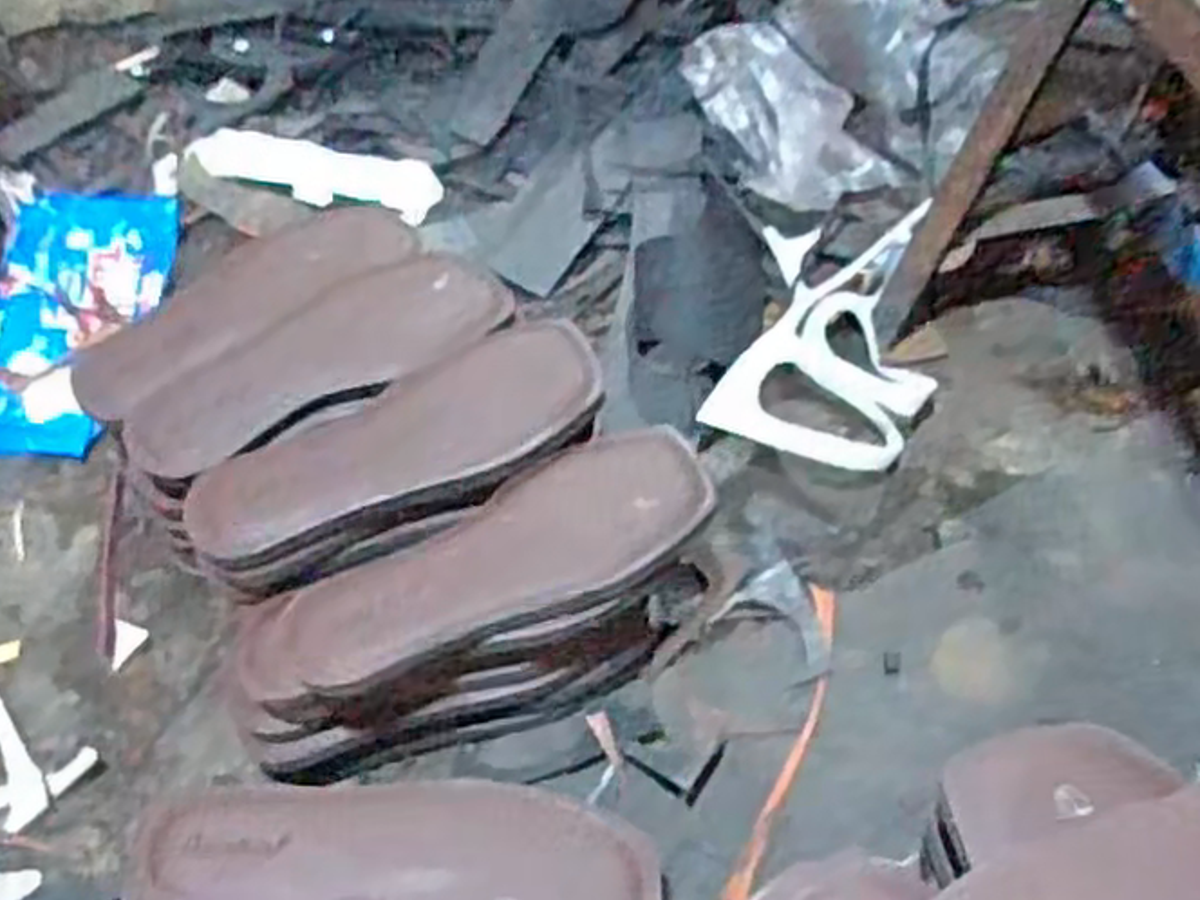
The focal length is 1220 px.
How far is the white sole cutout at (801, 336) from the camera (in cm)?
81.1
